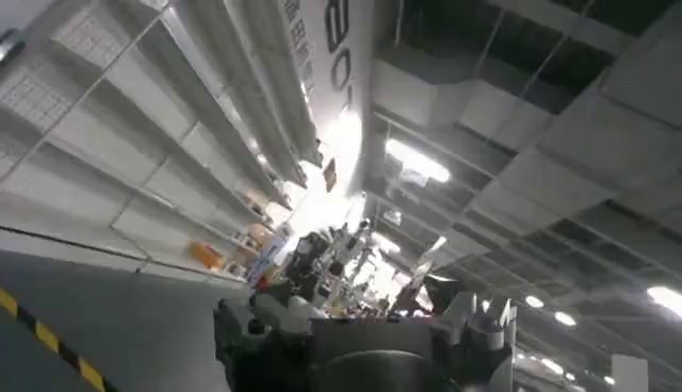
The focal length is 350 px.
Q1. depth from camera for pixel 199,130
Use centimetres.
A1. Roughly 264 cm from the viewpoint.

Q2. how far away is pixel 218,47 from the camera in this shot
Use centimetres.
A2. Depth: 217 cm.

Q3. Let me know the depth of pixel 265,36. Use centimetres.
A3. Close to 231 cm.

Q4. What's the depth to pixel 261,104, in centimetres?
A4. 265 cm or so.

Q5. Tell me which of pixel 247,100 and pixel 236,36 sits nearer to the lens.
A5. Pixel 236,36.

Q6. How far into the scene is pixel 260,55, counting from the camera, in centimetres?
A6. Approximately 254 cm.

